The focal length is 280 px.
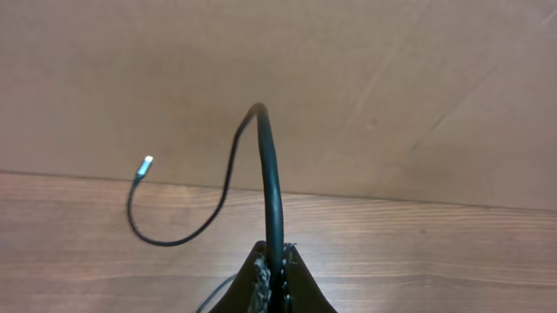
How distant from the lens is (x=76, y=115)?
15.53 inches

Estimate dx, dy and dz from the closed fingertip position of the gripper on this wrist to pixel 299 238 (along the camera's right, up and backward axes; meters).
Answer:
(0.040, -0.122, -0.444)

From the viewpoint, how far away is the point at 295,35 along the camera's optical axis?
0.298 m

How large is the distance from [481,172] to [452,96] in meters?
0.252

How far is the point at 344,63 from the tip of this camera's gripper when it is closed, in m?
0.283

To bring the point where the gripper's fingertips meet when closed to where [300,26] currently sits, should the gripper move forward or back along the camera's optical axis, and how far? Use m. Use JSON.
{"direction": "forward", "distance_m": 0.196}

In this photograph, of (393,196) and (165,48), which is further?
(393,196)

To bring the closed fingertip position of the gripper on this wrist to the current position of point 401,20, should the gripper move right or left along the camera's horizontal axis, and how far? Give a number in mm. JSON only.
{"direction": "right", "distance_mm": 125}

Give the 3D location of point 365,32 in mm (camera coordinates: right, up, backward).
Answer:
(90, 131, -297)

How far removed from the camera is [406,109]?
0.394 m

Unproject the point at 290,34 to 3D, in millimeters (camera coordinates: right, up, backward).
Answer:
(11, 130, -298)

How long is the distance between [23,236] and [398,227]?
67.9 cm

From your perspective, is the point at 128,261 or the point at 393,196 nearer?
the point at 128,261

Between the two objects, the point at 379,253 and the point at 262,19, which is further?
the point at 379,253

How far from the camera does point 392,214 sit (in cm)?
60.4

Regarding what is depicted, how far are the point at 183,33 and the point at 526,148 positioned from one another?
0.560m

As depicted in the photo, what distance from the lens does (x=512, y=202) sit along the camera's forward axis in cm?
64.7

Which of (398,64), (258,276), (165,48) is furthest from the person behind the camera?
(398,64)

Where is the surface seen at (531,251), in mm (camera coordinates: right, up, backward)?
(552, -208, -614)

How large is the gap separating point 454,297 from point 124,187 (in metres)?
0.659

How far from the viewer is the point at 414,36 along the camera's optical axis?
30.0 centimetres

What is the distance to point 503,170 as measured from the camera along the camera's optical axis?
1.741 feet

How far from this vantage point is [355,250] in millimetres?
545

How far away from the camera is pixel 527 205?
66.2 cm

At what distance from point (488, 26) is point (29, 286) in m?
0.694

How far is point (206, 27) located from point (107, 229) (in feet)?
1.292

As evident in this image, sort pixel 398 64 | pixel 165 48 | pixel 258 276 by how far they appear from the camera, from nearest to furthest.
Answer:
pixel 258 276
pixel 165 48
pixel 398 64
